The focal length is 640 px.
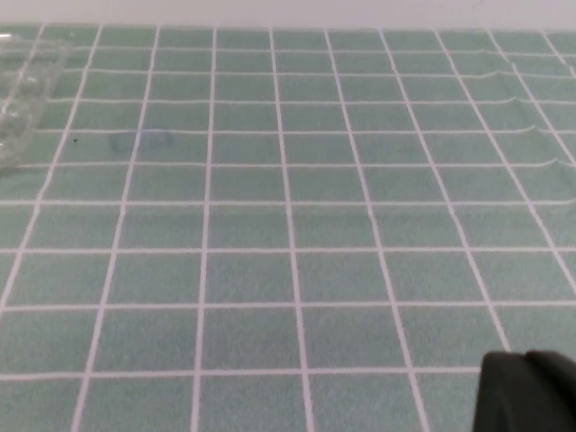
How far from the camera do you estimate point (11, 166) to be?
397 mm

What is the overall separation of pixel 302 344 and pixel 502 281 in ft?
0.387

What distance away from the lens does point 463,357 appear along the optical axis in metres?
0.306

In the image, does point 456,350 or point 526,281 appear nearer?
point 456,350

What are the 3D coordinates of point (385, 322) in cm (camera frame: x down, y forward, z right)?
(5.3, 31.9, 4.8)

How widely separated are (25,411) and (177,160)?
189mm

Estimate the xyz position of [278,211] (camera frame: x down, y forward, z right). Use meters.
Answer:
(-0.003, 0.379, -0.006)

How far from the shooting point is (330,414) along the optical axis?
0.278 meters

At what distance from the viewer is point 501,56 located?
0.545 meters

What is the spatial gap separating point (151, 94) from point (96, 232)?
152mm

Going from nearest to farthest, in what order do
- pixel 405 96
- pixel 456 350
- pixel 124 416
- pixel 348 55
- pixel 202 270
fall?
1. pixel 124 416
2. pixel 456 350
3. pixel 202 270
4. pixel 405 96
5. pixel 348 55

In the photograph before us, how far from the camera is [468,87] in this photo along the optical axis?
19.84 inches

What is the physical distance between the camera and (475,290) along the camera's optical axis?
34.0 centimetres

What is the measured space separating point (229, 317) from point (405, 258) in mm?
105

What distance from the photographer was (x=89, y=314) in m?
0.311

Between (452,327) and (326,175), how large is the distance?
13.3 centimetres

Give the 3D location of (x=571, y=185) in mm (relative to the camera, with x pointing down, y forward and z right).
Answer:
(-19, 415, 180)

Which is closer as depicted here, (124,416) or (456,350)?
(124,416)

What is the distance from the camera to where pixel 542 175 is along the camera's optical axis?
42.1 centimetres

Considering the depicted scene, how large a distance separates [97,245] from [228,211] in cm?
7.7

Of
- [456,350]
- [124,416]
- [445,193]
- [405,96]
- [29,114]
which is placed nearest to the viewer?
[124,416]

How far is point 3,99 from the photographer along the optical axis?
45.5 centimetres

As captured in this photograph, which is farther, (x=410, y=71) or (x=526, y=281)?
(x=410, y=71)
